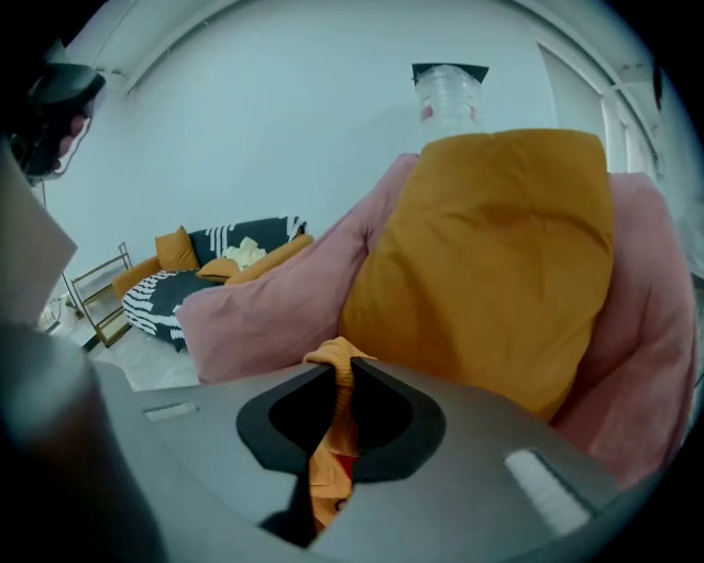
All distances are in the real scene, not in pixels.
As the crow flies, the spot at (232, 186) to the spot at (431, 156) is 121 cm.
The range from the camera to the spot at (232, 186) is 91 cm.
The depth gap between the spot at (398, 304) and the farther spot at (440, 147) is 5 cm.
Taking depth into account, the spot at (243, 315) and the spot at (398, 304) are 24 cm apart.
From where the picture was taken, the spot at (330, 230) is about 38 cm away.
